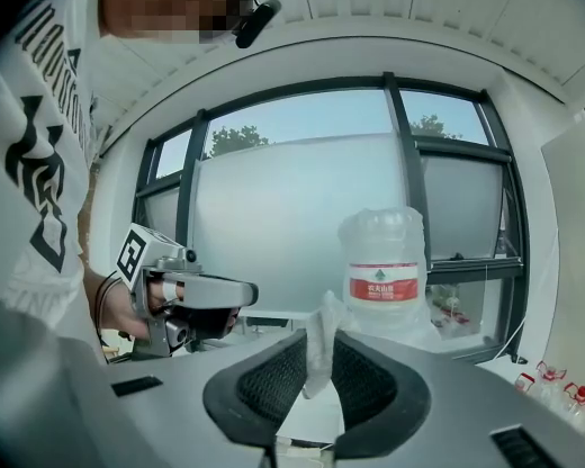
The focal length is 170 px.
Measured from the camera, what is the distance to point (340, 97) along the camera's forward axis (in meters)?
1.14

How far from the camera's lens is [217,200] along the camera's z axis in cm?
131.9

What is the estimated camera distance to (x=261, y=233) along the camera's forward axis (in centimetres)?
116.8

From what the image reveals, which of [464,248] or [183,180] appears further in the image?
[183,180]

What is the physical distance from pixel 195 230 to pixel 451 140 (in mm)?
2058

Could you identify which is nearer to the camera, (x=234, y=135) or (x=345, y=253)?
(x=345, y=253)

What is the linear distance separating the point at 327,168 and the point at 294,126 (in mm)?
483

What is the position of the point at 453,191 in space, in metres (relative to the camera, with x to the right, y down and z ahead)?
(1.058, -0.307, 0.820)

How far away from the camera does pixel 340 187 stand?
1040mm

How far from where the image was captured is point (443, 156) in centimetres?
84.9

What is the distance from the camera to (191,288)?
0.17 m

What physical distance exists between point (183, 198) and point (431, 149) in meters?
1.90

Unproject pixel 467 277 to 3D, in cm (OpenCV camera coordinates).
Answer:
(106.6, 25.5, 69.6)

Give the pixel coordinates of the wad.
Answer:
(324,317)

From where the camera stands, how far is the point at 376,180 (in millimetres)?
976

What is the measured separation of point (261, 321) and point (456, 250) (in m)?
1.44

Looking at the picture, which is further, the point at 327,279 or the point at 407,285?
the point at 327,279

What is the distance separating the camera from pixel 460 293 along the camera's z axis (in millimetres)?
808
